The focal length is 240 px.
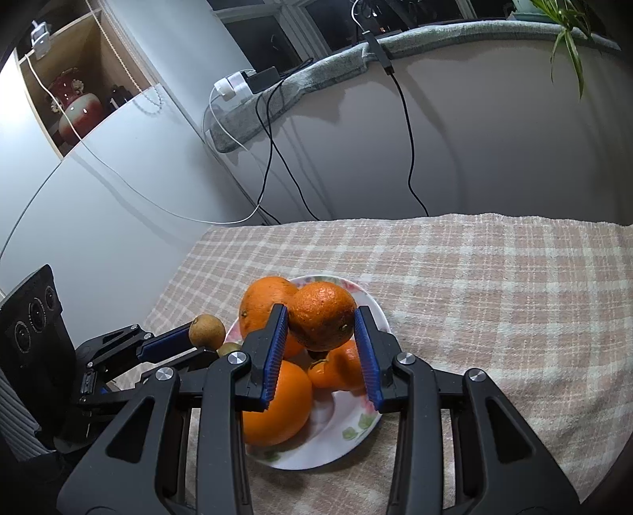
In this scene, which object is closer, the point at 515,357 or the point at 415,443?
the point at 415,443

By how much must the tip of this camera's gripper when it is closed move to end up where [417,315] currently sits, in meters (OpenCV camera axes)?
(0.085, 0.021, 0.065)

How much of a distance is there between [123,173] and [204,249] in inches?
10.58

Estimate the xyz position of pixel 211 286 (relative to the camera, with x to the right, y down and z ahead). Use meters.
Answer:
(-0.183, 0.062, 0.386)

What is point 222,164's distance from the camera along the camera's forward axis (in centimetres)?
59.9

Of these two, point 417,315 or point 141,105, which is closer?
point 417,315

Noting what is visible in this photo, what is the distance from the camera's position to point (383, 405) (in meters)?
0.064

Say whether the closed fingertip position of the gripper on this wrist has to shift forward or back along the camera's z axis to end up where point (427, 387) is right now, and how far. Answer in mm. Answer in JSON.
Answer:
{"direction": "back", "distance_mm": 67}

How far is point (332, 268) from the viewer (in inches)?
11.13

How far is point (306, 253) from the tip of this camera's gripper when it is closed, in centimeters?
19.6

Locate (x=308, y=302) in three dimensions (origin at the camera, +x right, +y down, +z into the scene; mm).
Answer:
(-5, 26, 119)

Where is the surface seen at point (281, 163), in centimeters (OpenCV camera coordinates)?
(-8.2, -19.3, 51.3)

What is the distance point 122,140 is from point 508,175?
0.762m

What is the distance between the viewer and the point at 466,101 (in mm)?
243

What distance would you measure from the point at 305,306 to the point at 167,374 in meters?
0.072

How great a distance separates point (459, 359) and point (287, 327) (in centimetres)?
13.5

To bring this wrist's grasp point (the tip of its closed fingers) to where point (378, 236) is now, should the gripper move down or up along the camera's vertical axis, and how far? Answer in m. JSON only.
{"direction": "up", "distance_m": 0.052}

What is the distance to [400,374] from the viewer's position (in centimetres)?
7.3

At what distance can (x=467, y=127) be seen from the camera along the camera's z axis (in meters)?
0.274

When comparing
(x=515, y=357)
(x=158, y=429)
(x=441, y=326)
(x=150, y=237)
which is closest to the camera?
(x=158, y=429)

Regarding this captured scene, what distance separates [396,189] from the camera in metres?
0.435

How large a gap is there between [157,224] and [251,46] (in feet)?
2.523

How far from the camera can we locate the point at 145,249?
45.5cm

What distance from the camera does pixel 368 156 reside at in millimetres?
404

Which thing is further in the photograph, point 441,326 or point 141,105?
point 141,105

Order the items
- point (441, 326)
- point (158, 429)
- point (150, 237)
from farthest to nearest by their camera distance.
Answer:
point (150, 237) > point (441, 326) > point (158, 429)

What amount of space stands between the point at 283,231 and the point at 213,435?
350mm
